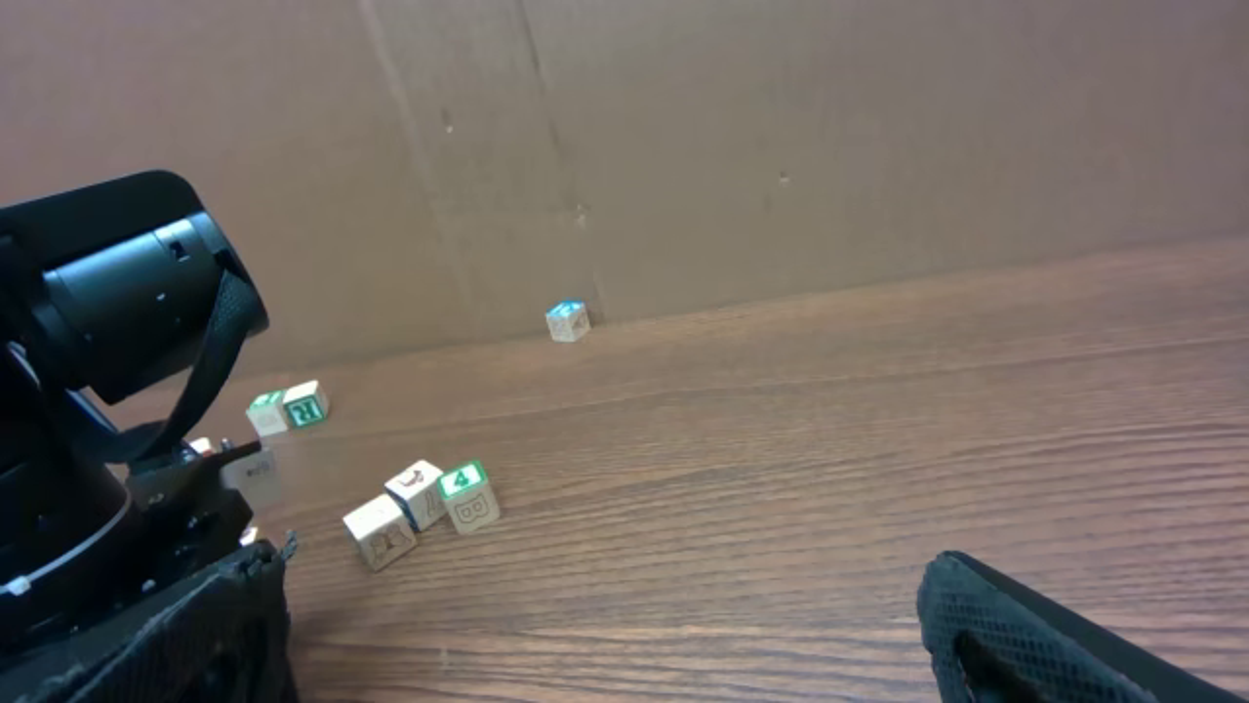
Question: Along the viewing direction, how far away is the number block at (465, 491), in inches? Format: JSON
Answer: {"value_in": 15.5}

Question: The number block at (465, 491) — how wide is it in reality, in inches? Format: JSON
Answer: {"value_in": 1.2}

